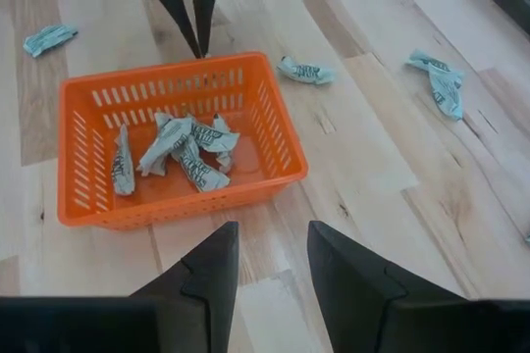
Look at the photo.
[request] Depth estimate for the orange bin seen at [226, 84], please.
[reply] around 0.260 metres
[request] Give the lateral move that would center the gripper on the pale green packet seen at [446, 77].
[reply] right by 0.187 metres
[request] What is the projected distance from the fingertips to the pale green packet seen at [446, 77] along the approach direction?
[reply] around 0.227 metres
[request] L/R offset to the orange bin from the tips?
[reply] left by 0.025 metres
[request] Gripper vs the orange bin in the camera picture: move up or move down to point straight at it?
[reply] up
[request] Determine, in the wrist camera frame, whether the TCP must shift up or down to point straight at the pale green packet seen at [446, 77].
[reply] up
